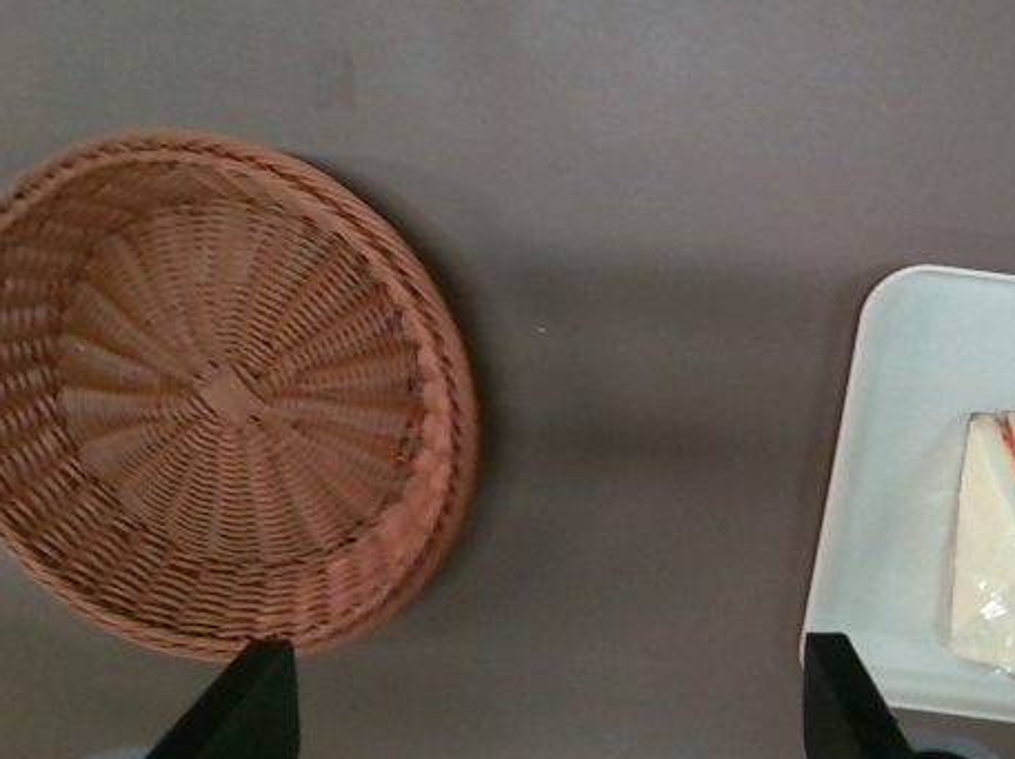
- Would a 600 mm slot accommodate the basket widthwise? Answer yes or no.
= yes
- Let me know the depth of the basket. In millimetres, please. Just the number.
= 501
